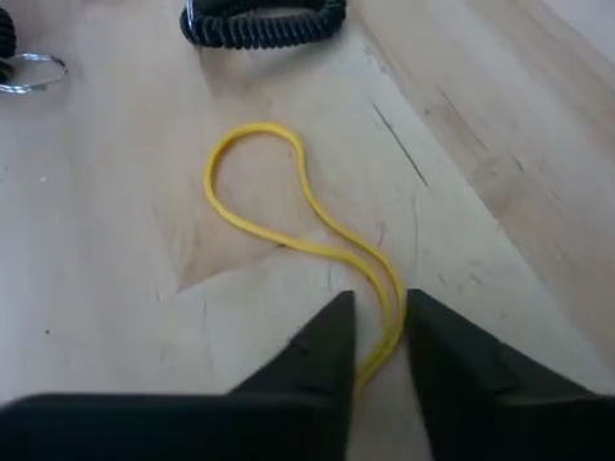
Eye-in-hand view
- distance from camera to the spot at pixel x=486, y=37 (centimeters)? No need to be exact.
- Around 12 cm
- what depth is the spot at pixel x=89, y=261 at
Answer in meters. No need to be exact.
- Around 0.10 m
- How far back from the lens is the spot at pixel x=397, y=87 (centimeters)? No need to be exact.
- Around 11 cm
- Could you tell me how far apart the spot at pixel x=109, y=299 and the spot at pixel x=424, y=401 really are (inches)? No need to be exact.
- Around 3 in
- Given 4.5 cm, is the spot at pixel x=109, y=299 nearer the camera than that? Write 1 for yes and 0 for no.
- 0
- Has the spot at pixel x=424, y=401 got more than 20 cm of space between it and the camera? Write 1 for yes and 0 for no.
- 0
